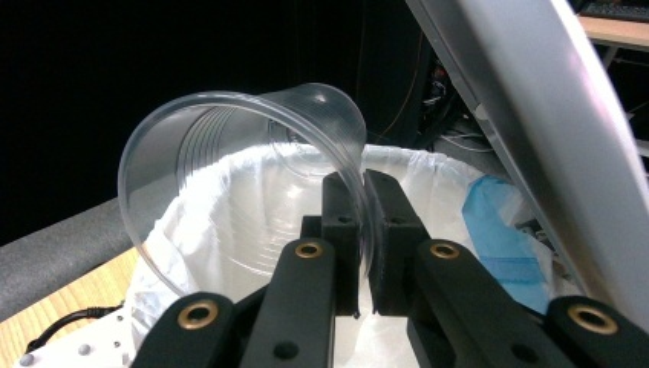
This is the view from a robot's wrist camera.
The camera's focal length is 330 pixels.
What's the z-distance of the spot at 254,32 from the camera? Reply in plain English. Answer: The spot at 254,32 sits 1253 mm from the camera.
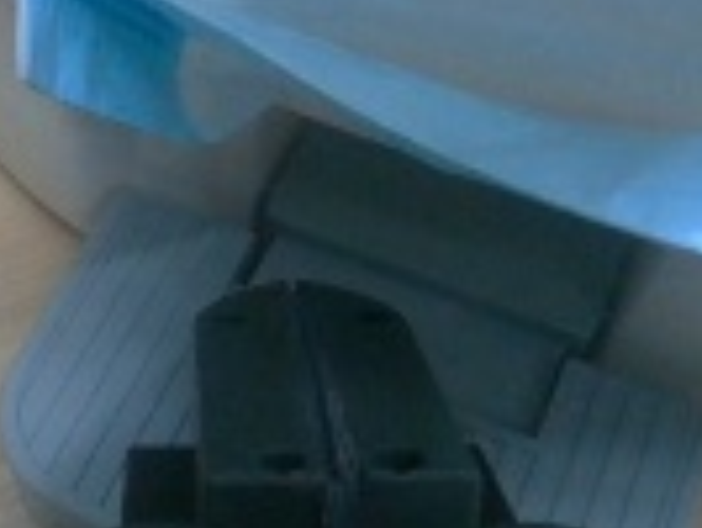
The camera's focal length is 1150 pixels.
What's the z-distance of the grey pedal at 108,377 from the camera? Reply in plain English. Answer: The grey pedal at 108,377 sits 102 mm from the camera.
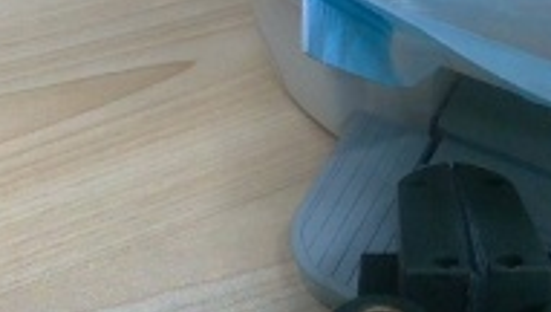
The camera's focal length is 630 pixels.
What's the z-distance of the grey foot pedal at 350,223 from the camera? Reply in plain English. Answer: The grey foot pedal at 350,223 sits 103 mm from the camera.
